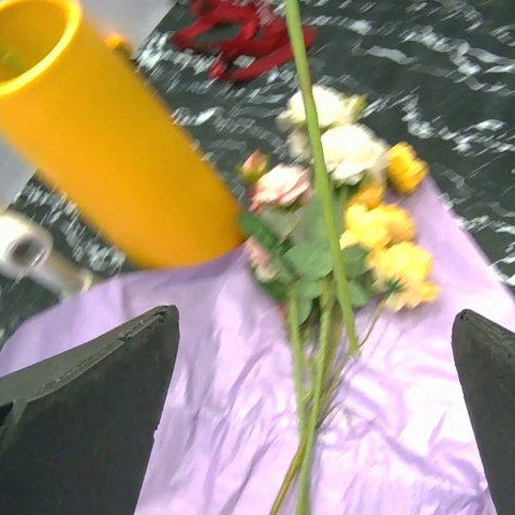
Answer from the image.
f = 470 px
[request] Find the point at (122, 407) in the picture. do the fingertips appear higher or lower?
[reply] higher
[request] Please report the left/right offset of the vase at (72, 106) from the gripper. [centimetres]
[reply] left: 14.7 centimetres
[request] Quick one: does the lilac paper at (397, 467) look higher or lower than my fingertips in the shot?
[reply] lower
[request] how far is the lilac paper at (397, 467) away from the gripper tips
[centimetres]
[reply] 28.6 centimetres
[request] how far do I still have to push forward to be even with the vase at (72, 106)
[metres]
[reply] 0.167 metres
